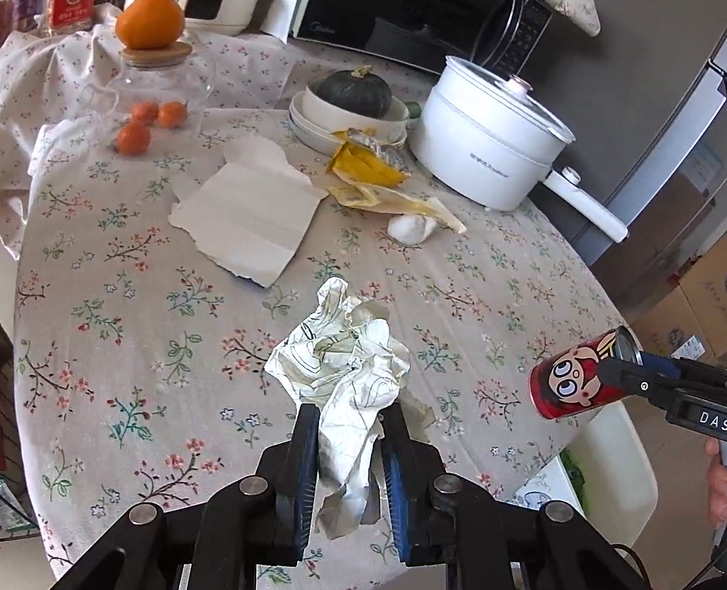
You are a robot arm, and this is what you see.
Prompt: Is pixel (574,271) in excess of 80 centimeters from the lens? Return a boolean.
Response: false

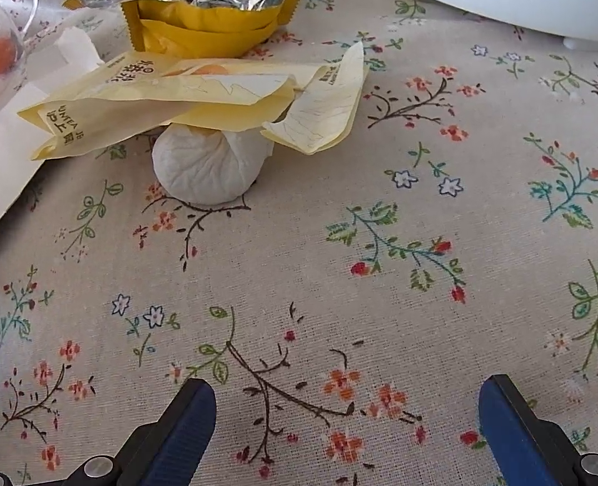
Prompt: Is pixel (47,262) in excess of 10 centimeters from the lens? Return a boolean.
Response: true

